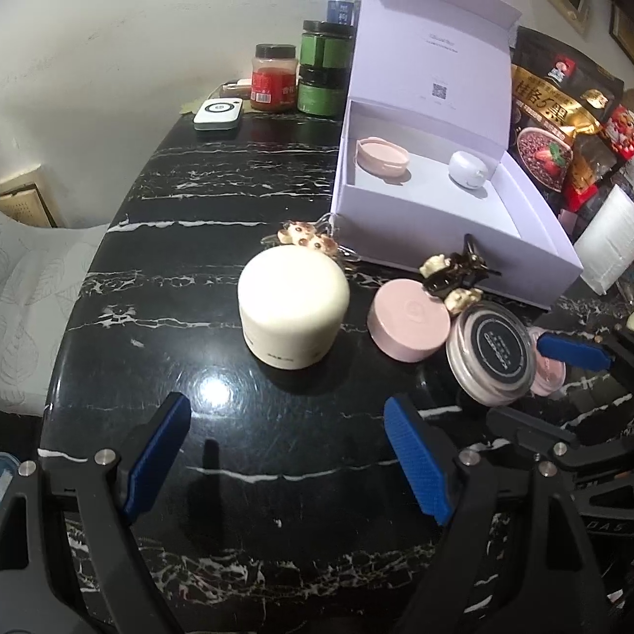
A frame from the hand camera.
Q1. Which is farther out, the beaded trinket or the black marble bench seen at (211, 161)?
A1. the black marble bench

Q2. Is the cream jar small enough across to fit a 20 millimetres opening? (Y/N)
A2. N

